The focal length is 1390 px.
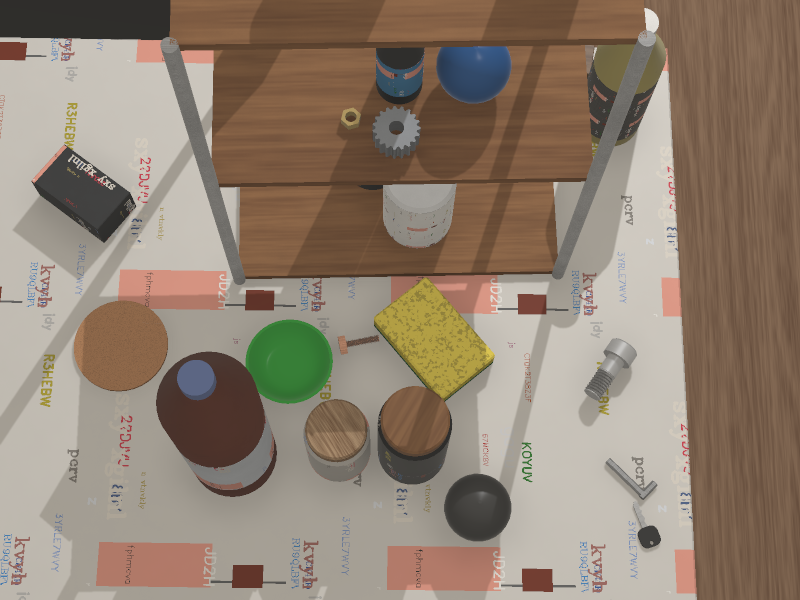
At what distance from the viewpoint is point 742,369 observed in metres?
2.266

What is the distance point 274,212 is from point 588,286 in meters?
0.346

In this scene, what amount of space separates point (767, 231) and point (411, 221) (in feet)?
3.668

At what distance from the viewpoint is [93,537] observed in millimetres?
1392

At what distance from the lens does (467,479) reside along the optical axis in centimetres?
136.1

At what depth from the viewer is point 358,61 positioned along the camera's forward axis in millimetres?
1264

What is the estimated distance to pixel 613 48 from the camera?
1.375m

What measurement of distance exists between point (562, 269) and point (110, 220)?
1.570ft

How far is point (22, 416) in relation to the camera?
1.428 meters

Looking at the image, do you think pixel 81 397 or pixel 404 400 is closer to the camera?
pixel 404 400

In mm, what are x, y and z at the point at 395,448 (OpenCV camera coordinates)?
(-4, 137, 1277)

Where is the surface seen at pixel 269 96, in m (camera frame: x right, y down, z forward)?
(-0.118, -0.184, 1.252)

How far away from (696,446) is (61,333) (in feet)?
3.775

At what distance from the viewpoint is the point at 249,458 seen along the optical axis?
1275 millimetres

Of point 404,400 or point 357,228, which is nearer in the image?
point 404,400

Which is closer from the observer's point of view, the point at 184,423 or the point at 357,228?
the point at 184,423

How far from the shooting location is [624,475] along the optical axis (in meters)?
1.412
